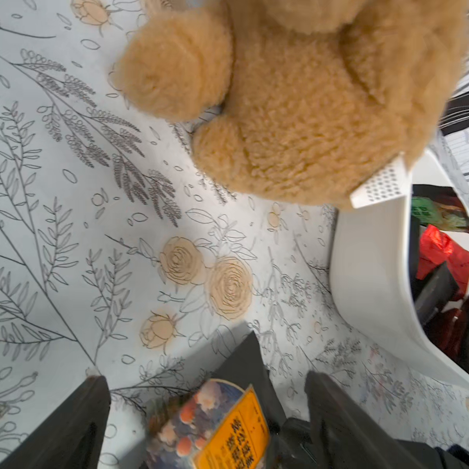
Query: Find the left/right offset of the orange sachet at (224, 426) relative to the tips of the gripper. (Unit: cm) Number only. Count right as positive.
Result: 1.2
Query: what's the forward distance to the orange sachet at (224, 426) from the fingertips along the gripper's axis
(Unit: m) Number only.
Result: 0.020
